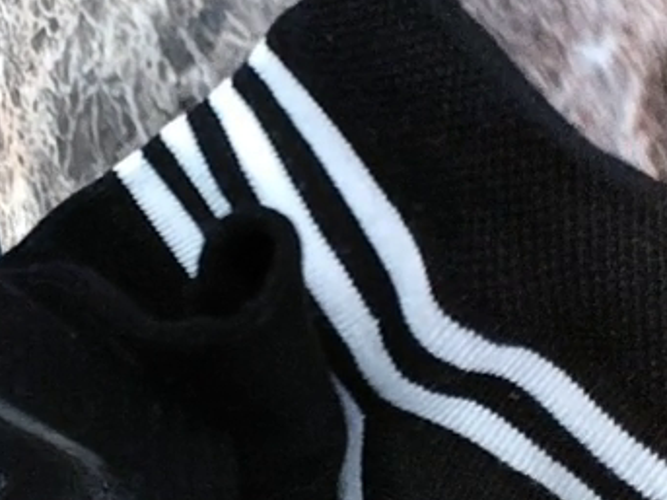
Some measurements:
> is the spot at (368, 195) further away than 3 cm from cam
yes
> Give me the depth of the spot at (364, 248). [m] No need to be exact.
0.07 m
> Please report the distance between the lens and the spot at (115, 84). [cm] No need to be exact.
9 cm
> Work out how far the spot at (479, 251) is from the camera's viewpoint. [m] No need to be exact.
0.07 m
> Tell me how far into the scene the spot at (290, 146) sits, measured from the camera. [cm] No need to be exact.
8 cm
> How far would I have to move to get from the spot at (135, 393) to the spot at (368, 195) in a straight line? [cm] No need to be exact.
3 cm
